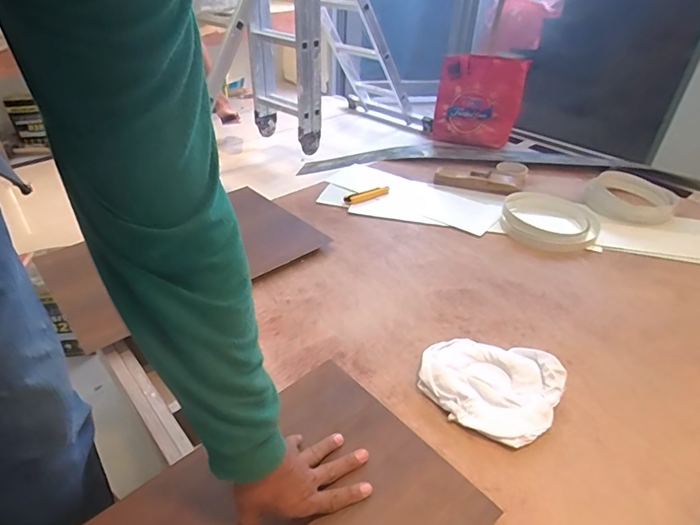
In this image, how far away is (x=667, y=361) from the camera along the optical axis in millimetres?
748

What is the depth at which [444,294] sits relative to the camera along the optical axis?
0.892 metres

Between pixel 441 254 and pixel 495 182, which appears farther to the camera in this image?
pixel 495 182

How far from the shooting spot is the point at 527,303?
2.861 feet

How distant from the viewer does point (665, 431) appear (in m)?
0.660

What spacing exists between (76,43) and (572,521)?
661 millimetres

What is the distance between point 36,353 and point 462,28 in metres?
2.195

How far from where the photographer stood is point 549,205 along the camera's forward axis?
1.148 meters

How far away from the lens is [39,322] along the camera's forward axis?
18.85 inches

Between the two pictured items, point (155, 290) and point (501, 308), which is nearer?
point (155, 290)

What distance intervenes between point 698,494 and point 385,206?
89.0 cm

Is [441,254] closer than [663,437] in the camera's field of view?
No

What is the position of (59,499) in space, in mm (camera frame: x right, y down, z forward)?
(-387, 317, 570)

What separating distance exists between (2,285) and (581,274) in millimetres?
947

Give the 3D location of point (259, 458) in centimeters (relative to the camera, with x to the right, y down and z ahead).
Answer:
(-8.8, 19.1, 42.7)

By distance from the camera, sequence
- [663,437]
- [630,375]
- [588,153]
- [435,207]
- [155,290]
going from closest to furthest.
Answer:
[155,290] < [663,437] < [630,375] < [435,207] < [588,153]

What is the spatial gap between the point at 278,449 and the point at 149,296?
22.1 centimetres

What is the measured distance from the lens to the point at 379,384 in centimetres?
71.0

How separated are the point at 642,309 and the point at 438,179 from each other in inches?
24.73

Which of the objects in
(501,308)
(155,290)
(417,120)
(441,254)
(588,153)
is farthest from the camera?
(417,120)

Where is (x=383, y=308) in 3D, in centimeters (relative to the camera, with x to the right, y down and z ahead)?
(6.4, 8.9, 86.2)

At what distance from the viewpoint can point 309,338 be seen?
788 mm

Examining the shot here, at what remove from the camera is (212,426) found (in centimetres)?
37.9
